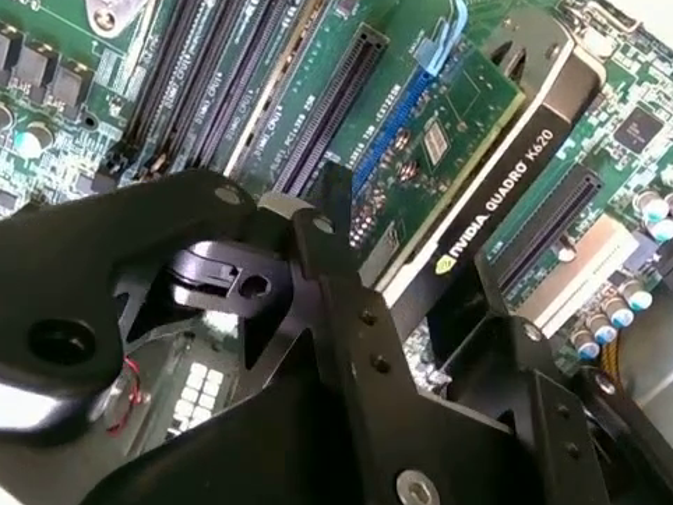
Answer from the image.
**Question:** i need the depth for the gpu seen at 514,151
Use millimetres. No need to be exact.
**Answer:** Depth: 103 mm.

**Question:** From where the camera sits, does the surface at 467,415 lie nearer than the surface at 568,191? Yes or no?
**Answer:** Yes.

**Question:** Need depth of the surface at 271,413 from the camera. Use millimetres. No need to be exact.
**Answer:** Somewhere near 74 mm.

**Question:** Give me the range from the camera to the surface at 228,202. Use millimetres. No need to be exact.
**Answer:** Around 107 mm.

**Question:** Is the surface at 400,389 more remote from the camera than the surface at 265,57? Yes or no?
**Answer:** No.

